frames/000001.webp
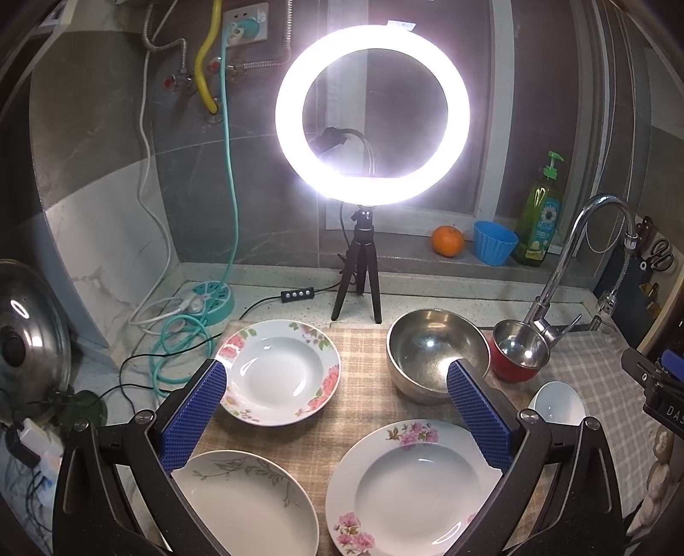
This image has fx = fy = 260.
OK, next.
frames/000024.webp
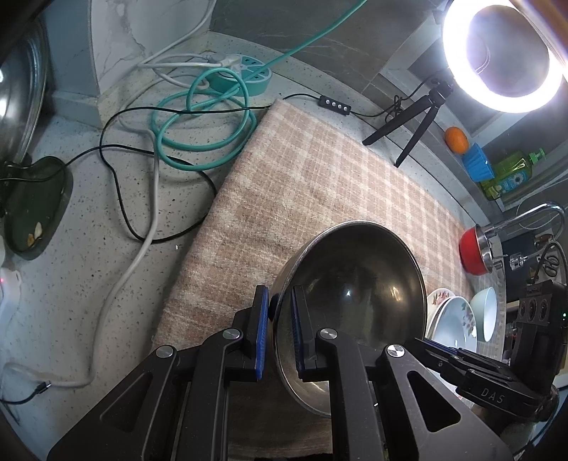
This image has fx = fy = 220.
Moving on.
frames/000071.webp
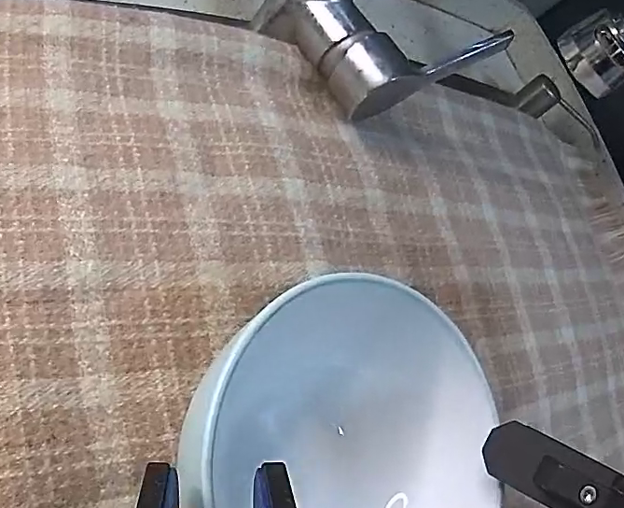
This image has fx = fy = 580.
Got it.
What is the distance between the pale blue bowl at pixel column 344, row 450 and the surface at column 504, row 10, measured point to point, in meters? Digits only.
0.536

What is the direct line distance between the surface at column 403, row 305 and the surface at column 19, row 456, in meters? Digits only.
0.123

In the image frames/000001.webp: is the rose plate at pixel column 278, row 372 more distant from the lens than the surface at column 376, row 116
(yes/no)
No

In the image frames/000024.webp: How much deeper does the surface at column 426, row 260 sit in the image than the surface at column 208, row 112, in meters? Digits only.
0.048

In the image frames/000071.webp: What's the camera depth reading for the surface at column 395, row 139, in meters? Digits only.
0.316

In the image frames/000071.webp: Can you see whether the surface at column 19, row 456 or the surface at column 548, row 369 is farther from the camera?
surface at column 548, row 369

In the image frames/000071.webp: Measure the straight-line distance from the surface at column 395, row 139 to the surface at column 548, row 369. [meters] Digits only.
0.160

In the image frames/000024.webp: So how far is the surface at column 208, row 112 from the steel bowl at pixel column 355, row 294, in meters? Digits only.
0.262

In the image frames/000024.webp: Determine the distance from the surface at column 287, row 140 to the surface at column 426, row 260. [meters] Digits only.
0.267

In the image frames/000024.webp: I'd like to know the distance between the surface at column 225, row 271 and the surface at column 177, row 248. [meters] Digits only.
0.061

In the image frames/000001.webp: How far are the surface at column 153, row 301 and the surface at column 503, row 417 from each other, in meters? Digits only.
0.606

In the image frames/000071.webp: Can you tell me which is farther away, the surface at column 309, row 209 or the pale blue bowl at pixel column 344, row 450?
surface at column 309, row 209

